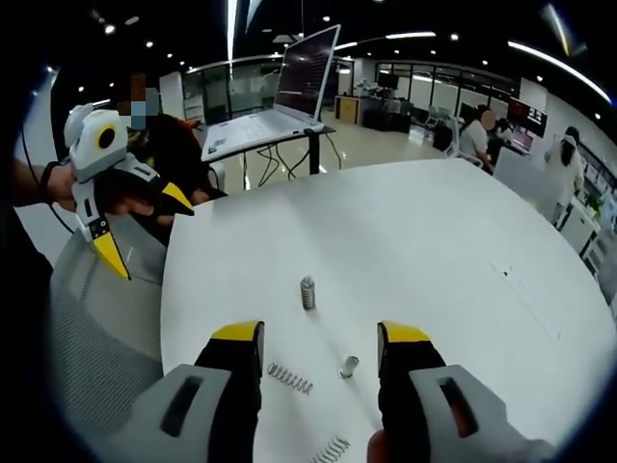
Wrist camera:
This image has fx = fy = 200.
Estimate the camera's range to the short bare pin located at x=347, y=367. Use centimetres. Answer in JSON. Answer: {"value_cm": 15}
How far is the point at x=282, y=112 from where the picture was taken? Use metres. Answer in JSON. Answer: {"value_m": 0.53}
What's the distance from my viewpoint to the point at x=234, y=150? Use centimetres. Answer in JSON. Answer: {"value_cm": 35}
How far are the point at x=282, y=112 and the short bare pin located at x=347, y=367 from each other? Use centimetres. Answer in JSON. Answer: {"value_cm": 63}
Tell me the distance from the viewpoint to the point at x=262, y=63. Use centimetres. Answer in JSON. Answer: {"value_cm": 402}
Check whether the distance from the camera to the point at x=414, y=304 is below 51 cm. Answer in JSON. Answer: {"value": true}
